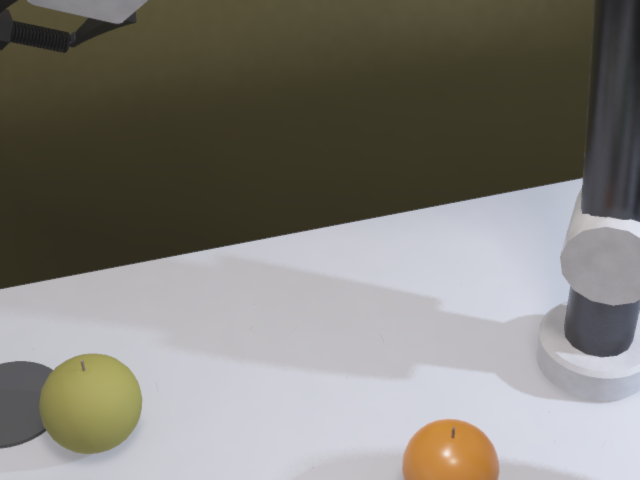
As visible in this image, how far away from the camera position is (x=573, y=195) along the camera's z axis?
3.834 feet

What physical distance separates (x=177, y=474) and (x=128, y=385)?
8.3 cm

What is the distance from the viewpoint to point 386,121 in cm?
135.0

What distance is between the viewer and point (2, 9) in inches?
35.48

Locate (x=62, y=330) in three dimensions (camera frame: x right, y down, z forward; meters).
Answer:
(-0.241, 0.085, 1.018)

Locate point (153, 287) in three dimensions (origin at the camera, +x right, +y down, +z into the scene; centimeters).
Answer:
(-16.3, 4.6, 106.4)

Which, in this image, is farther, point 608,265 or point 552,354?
point 552,354

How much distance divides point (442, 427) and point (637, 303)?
206mm

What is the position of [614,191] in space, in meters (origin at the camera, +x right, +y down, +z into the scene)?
(0.223, -0.037, 0.824)

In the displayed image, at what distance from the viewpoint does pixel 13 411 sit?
3.060ft

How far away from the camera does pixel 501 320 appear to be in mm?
1016

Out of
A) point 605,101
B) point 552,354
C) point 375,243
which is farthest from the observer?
point 375,243

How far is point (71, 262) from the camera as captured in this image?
1.346 m

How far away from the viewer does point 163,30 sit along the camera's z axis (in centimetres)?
119.4

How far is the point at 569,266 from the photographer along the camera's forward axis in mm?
864

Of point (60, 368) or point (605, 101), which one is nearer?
point (605, 101)

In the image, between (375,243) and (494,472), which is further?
(375,243)

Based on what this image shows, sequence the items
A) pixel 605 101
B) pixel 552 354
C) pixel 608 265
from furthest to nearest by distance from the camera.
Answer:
pixel 552 354 → pixel 608 265 → pixel 605 101

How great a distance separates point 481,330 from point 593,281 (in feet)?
0.541

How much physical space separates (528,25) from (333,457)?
66.3 cm

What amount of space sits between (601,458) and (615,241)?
0.183 m

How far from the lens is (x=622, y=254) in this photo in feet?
2.756

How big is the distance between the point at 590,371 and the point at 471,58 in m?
0.533
